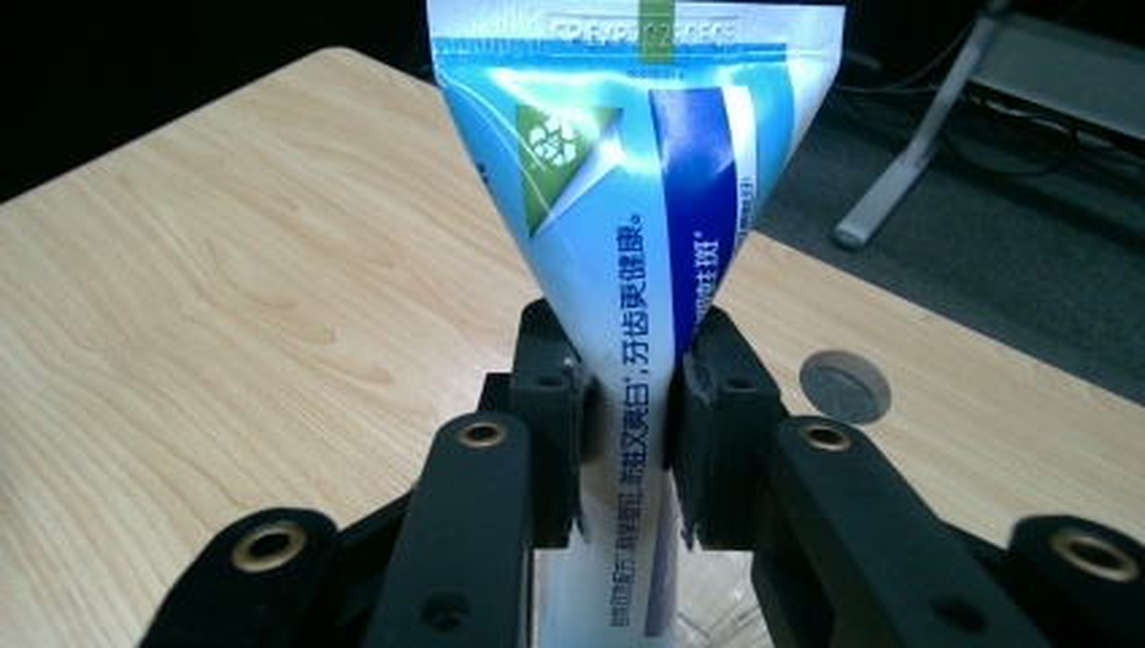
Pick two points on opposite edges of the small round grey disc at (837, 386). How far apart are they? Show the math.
Actual span ≈ 4.9 cm
Opposite edges: (800, 386), (887, 386)
Apparent span = 887 - 800 = 87 px
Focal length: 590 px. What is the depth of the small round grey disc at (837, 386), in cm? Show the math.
Distance = focal length * actual span / apparent span = 590 * 4.9 / 87 = 33.2 cm
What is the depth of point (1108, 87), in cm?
117.8
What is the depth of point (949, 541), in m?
0.056
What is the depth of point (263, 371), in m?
0.335
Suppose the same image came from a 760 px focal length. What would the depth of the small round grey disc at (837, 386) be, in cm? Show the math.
Distance = focal length * actual span / apparent span = 760 * 4.9 / 87 = 42.8 cm
